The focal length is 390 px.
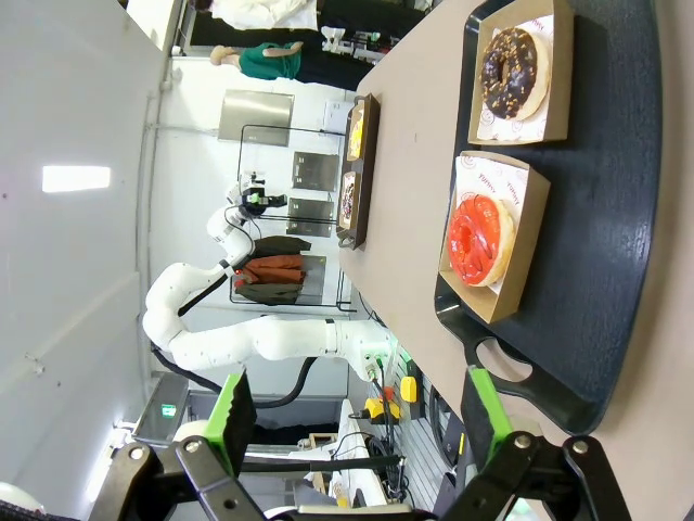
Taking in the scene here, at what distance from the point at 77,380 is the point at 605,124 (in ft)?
11.18

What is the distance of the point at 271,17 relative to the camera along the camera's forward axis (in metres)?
1.94

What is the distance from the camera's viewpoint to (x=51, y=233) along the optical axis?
212.0 centimetres

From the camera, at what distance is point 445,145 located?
0.53 m

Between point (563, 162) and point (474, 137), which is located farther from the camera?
point (474, 137)

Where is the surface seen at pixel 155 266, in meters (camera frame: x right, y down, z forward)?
(-2.188, -0.038, 4.105)

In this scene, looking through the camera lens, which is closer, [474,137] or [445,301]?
[474,137]

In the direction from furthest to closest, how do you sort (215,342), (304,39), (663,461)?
(304,39), (215,342), (663,461)

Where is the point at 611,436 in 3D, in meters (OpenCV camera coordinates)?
(0.188, 0.119, 0.218)

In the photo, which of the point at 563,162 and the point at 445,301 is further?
the point at 445,301

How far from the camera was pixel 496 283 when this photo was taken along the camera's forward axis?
0.35 metres

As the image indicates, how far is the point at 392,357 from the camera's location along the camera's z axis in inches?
42.61

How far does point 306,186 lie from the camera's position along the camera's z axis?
4.29 meters

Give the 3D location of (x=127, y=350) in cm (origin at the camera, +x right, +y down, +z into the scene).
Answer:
(-226.5, 82.3, 354.0)

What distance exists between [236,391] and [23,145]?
252.9 centimetres

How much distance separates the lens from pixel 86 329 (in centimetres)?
269.0

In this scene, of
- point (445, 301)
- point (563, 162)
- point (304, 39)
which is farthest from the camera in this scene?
point (304, 39)

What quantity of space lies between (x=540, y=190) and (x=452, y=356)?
0.25 m

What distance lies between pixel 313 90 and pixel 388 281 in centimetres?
388.0

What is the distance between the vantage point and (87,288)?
8.833 feet

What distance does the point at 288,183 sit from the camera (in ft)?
13.91

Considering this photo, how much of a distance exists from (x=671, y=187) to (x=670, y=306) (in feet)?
0.25

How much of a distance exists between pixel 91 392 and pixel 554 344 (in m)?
3.53
